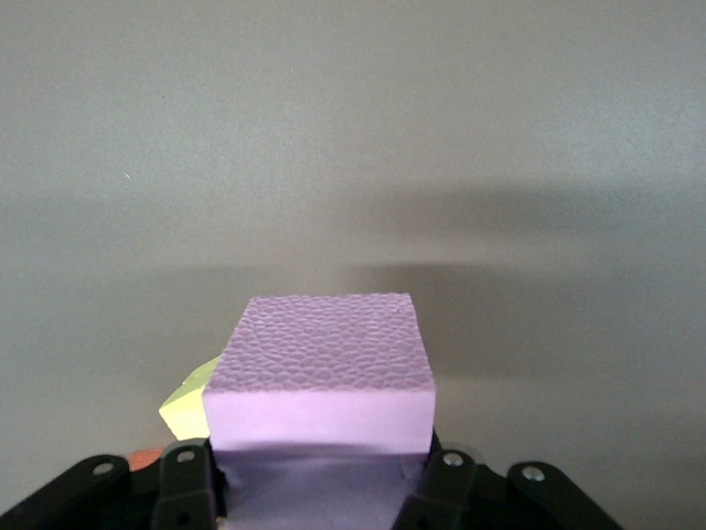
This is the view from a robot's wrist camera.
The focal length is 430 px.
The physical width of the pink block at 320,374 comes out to six centimetres.
